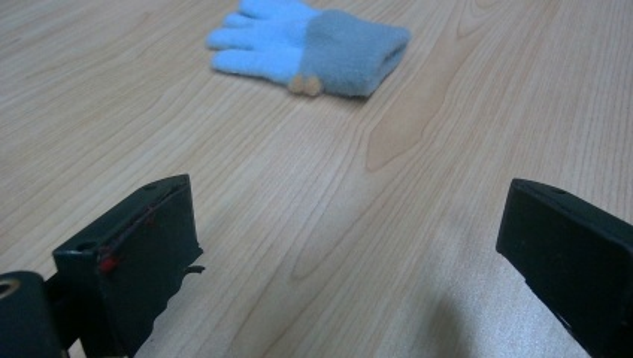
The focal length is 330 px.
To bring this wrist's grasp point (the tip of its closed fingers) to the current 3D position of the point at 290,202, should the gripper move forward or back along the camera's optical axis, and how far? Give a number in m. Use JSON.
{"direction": "forward", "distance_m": 0.026}

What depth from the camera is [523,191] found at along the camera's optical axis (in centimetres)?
8.1

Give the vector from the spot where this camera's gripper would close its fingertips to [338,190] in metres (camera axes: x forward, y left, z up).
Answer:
(0.029, 0.000, 0.003)

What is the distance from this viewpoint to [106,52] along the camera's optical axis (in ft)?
0.732

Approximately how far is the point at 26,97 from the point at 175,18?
0.113 meters

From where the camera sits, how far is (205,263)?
0.124m

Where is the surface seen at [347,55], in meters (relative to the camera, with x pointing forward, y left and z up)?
(0.174, -0.016, 0.067)

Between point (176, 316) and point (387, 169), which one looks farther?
point (387, 169)

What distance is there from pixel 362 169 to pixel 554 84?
12.5 centimetres

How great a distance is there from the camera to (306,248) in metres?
0.126

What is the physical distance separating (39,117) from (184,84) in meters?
0.082

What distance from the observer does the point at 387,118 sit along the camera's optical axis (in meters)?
0.168

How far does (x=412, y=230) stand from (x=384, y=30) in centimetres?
12.1

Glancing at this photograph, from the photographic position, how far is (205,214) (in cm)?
13.8

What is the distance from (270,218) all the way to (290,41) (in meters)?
0.118

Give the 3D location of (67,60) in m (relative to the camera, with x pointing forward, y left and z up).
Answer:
(0.219, 0.170, 0.081)

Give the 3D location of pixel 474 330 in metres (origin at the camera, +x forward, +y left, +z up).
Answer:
(0.105, -0.052, -0.049)

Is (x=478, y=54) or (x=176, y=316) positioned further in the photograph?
(x=478, y=54)

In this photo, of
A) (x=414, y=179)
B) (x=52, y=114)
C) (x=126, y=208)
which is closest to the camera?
(x=126, y=208)

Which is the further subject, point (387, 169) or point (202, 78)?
point (202, 78)

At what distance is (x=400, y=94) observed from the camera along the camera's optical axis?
179 mm

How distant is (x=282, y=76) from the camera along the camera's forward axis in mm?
183

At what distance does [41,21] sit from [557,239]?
1.177 feet

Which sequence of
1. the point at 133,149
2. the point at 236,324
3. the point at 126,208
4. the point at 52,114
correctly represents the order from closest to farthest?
the point at 126,208 → the point at 236,324 → the point at 133,149 → the point at 52,114

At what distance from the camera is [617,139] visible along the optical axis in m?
0.152

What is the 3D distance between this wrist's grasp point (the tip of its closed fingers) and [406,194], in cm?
3.9

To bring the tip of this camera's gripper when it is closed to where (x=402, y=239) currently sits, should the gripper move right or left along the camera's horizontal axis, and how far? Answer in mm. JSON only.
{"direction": "right", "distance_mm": 24}
